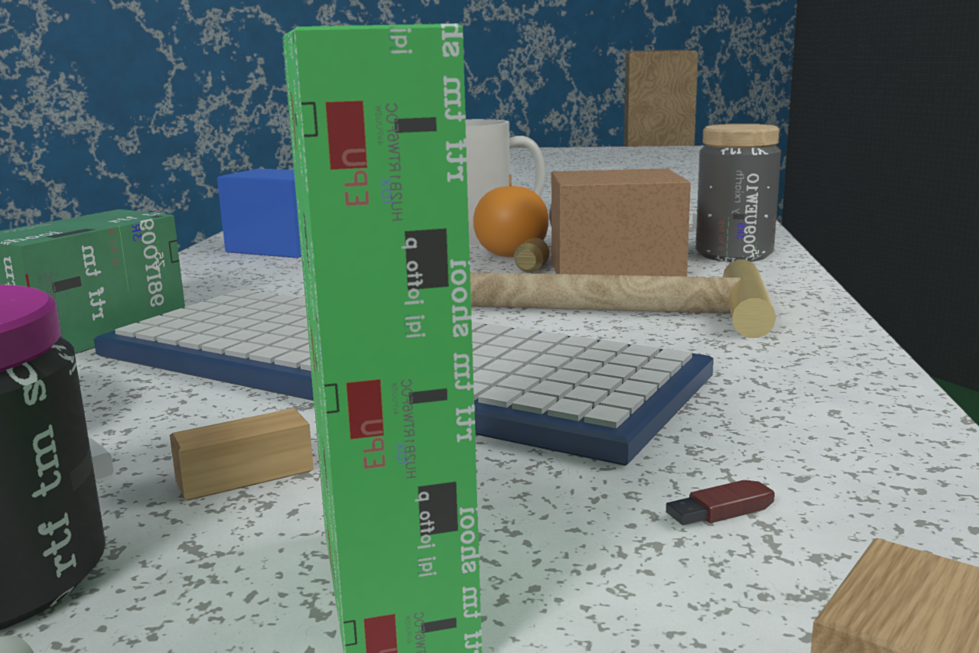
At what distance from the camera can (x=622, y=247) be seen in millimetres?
717

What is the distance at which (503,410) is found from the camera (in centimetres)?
44.1

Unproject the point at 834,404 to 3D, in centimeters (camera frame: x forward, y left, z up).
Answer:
(47.6, -17.9, -4.0)

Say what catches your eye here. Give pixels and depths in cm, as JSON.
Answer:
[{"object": "hammer", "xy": [635, 294], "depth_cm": 63.5}, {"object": "block", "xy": [260, 212], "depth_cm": 84.9}]

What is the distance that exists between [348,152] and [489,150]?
2.130 ft

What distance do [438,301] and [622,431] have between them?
7.55 inches

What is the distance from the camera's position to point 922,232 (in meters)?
3.075

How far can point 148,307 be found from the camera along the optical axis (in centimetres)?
63.0

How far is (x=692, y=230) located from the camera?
928 millimetres

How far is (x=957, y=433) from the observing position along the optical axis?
436mm

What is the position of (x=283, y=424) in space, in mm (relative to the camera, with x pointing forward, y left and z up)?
(403, 91, -43)

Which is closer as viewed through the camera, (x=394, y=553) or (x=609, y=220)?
(x=394, y=553)

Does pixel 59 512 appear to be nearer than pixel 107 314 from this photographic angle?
Yes

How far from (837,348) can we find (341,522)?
40.1 cm

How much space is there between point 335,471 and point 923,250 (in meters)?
3.216

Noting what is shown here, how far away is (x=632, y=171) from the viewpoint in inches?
30.20

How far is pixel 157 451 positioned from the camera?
1.442 ft
